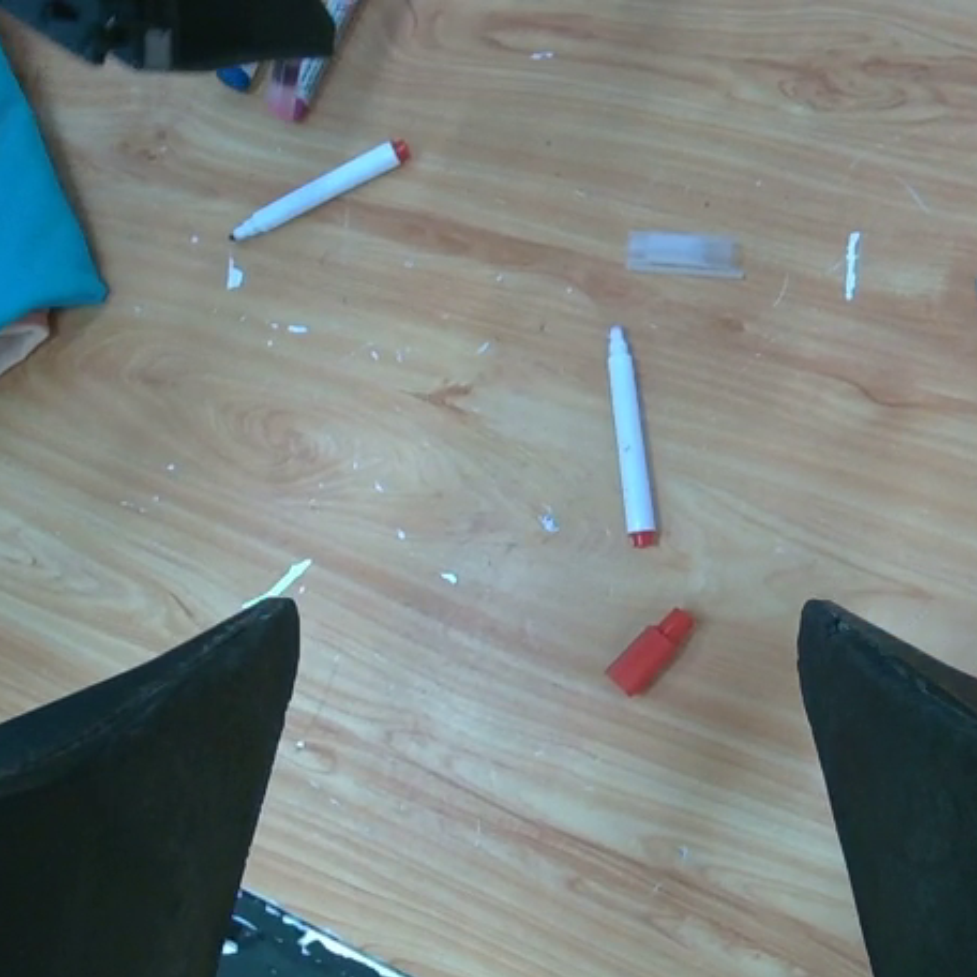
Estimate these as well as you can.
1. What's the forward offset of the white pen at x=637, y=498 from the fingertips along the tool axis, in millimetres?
113 mm
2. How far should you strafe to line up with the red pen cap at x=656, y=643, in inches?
Right: 1.6 in
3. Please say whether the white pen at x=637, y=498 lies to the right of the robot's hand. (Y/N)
Y
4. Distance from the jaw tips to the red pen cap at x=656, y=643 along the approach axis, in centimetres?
6.6 cm
